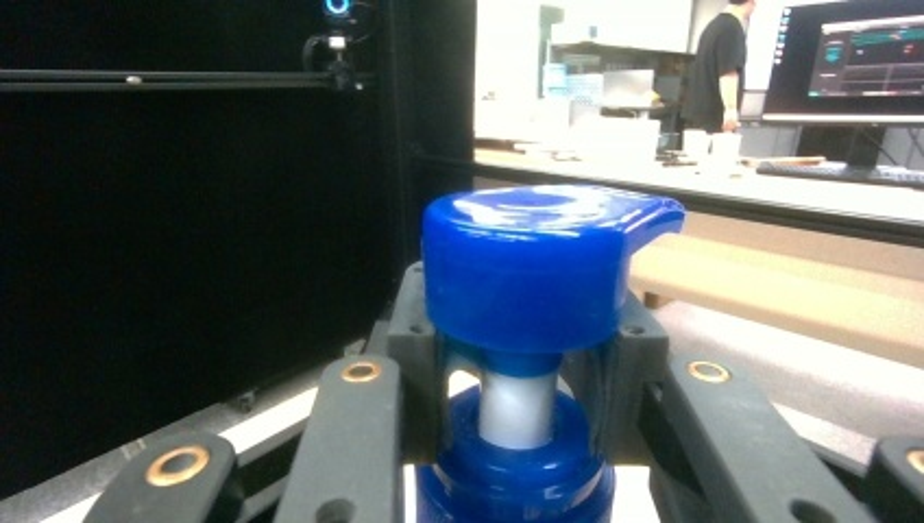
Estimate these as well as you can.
* **the white stem width, estimated (centimeters):** 1.2
* **the white stem range from camera (centimeters):** 7.9
